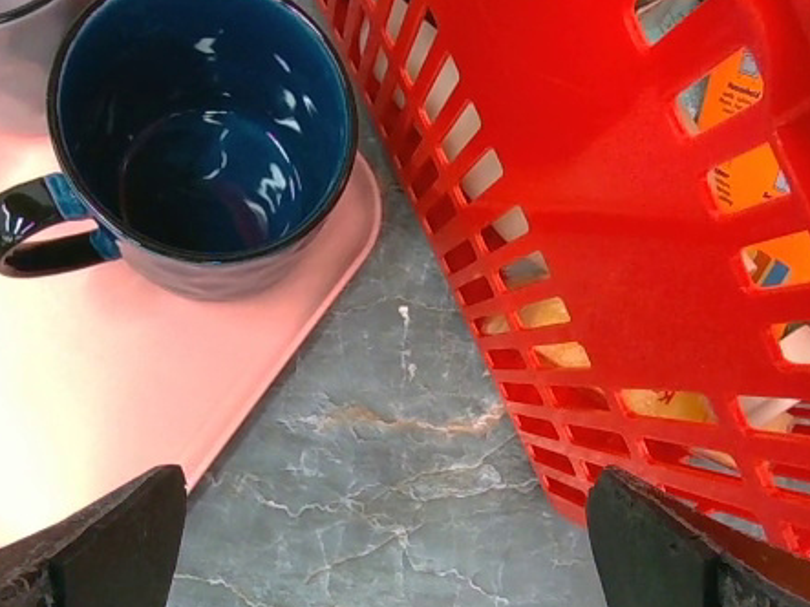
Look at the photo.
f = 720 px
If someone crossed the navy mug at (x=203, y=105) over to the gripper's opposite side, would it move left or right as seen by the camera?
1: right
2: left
1
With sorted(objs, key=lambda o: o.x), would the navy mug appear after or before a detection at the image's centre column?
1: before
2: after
1
